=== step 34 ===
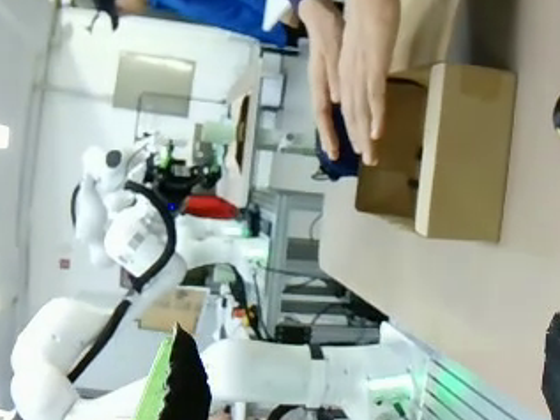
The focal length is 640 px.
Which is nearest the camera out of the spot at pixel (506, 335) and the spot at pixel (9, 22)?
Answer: the spot at pixel (506, 335)
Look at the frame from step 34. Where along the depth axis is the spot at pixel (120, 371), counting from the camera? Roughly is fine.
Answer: approx. 5.8 metres
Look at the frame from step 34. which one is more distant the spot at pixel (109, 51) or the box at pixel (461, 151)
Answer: the spot at pixel (109, 51)
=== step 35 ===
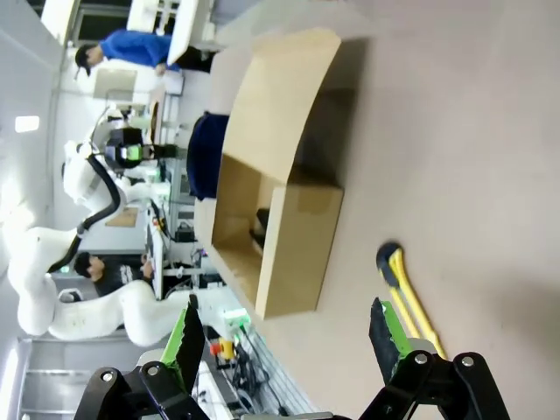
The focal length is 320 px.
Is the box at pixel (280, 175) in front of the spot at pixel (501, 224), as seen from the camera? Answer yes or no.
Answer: no
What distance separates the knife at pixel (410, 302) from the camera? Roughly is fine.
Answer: approx. 0.3 metres
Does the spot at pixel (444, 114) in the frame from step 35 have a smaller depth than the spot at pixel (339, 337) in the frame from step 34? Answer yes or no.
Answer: yes
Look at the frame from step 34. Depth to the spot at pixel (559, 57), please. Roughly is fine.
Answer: approx. 0.6 metres
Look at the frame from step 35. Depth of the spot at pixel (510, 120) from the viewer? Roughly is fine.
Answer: approx. 0.2 metres
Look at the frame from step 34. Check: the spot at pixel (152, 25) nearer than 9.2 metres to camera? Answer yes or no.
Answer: yes
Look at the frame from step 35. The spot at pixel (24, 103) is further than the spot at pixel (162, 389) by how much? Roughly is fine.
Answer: approx. 2.8 metres
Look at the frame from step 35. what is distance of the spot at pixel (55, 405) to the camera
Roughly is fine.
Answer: approx. 2.2 metres
